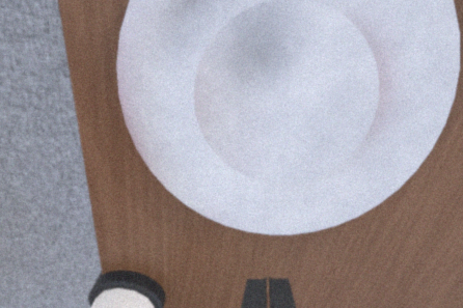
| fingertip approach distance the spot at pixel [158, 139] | 17.1 cm |
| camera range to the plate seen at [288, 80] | 25.9 cm |
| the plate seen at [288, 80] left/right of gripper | Right |
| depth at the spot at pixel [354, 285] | 41.0 cm |
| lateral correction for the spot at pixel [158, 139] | Left by 9.3 cm |
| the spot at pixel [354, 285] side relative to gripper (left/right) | Right |
